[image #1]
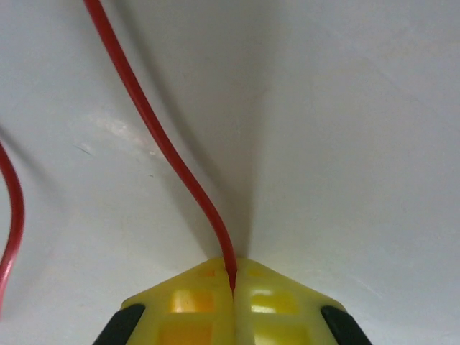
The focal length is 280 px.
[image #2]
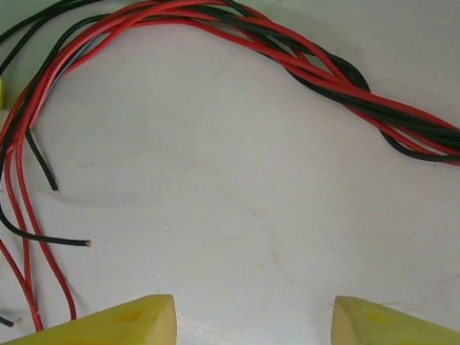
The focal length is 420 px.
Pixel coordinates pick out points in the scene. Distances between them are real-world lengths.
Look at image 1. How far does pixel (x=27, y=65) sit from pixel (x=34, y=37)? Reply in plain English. 0.7 centimeters
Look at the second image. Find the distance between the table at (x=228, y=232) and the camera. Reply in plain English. 22.9 centimeters or so.
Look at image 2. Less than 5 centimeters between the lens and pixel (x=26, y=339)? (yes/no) No.
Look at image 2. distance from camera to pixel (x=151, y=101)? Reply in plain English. 24.2 centimeters, roughly.
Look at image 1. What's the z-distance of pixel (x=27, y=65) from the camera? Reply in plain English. Around 7.1 centimeters.
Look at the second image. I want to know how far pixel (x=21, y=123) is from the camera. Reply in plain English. Somewhere near 26.0 centimeters.
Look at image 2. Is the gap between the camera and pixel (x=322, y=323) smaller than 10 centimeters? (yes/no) No.
